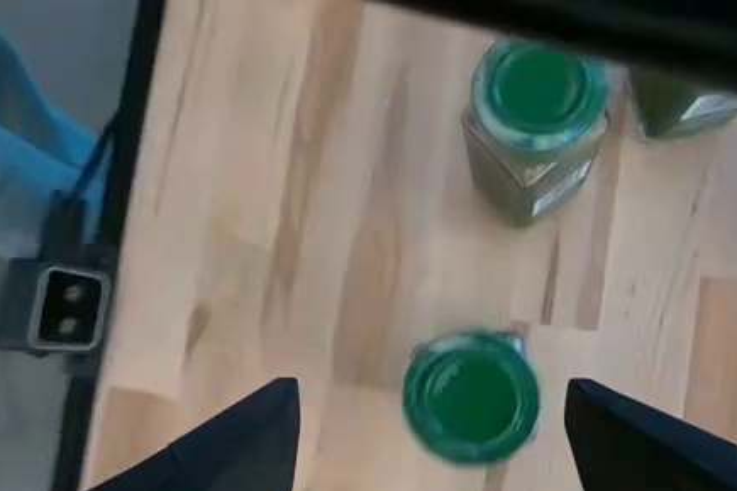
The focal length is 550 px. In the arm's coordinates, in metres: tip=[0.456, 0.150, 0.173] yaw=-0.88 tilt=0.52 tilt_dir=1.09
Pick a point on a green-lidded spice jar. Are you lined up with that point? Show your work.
Green-lidded spice jar: pixel (470, 380)
Where the gripper would land: (461, 387)
Gap right in the image ≈ 0.003 m
Gap up in the image ≈ 0.002 m
Image right, in the arm's axes = (cos(yaw), sin(yaw)) = (cos(-0.88), sin(-0.88)) = (0.637, -0.771)
Image up, in the arm's axes = (-sin(yaw), cos(yaw)) = (0.771, 0.637)
Move = gap right × image right + gap up × image up = 0.003 × (0.637, -0.771) + 0.002 × (0.771, 0.637) = (0.003, -0.001) m
Target = tip + move = (0.456, 0.150) + (0.003, -0.001) = (0.459, 0.149) m
Distance to move = √(0.003² + (-0.001)²) = 0.003 m
Lined up (within 0.02 m)? 0.003 < 0.02, so yes
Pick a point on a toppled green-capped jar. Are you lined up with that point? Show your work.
Toppled green-capped jar: pixel (681, 109)
Where the gripper would land: (461, 387)
Gap right in the image ≈ 0.091 m
Gap up in the image ≈ 0.116 m
Image right, in the arm's axes = (cos(yaw), sin(yaw)) = (cos(-0.88), sin(-0.88)) = (0.637, -0.771)
Image up, in the arm's axes = (-sin(yaw), cos(yaw)) = (0.771, 0.637)
Move = gap right × image right + gap up × image up = 0.091 × (0.637, -0.771) + 0.116 × (0.771, 0.637) = (0.147, 0.004) m
Target = tip + move = (0.456, 0.150) + (0.147, 0.004) = (0.603, 0.154) m
Distance to move = √(0.147² + 0.004²) = 0.147 m
Lined up (within 0.02 m)? 0.147 ≥ 0.02, so no
